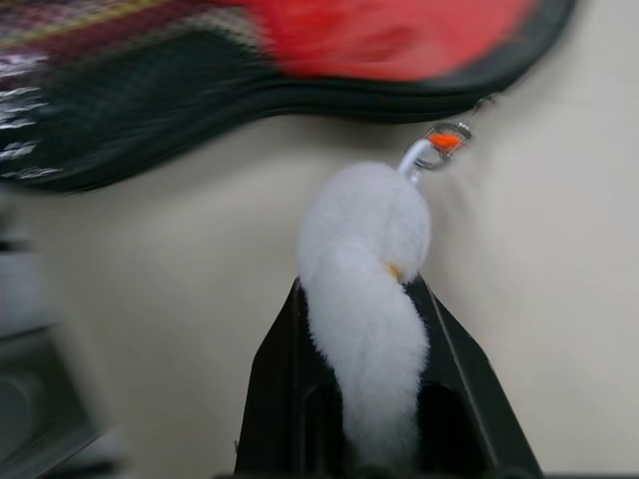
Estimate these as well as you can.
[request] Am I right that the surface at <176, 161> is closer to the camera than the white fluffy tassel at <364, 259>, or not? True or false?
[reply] False.
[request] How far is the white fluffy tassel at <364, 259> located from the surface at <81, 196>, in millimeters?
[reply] 131
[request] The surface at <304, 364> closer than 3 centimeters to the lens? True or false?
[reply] False.
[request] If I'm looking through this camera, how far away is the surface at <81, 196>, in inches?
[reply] 5.9
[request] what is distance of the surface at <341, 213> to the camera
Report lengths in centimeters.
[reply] 7.4
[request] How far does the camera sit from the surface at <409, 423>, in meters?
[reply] 0.057
